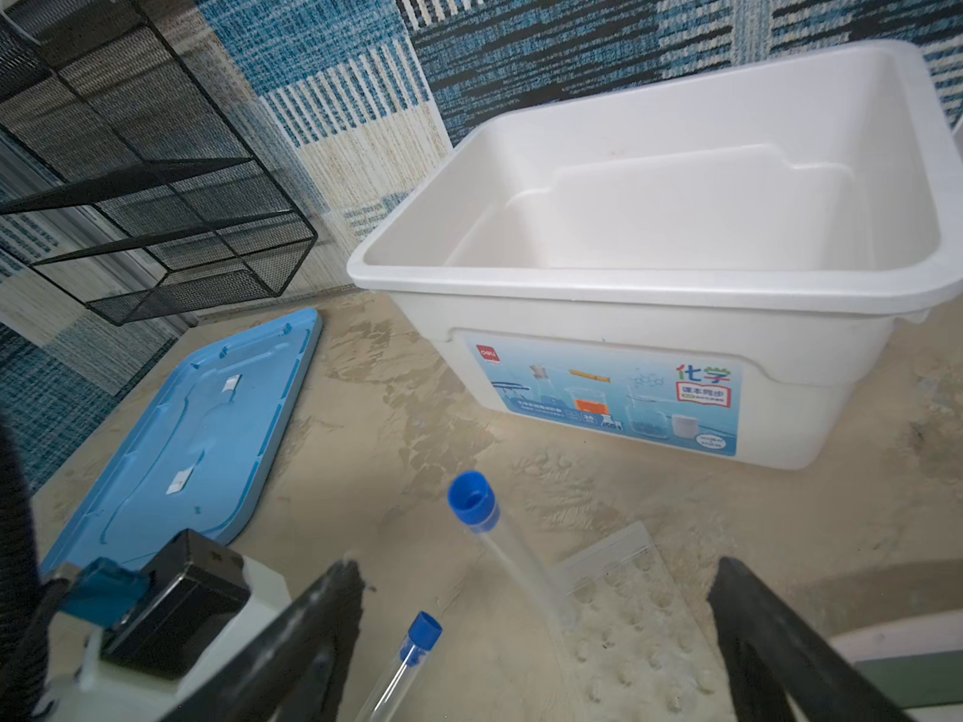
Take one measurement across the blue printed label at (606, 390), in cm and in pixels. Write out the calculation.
Actual size ≈ 17.7 cm
Opposite edges: (485, 374), (738, 409)
Size in the image = √((738 − 485)² + (409 − 374)²) = 255 px
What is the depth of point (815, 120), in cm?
29.1
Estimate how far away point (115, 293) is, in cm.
66.4
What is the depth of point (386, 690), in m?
0.21
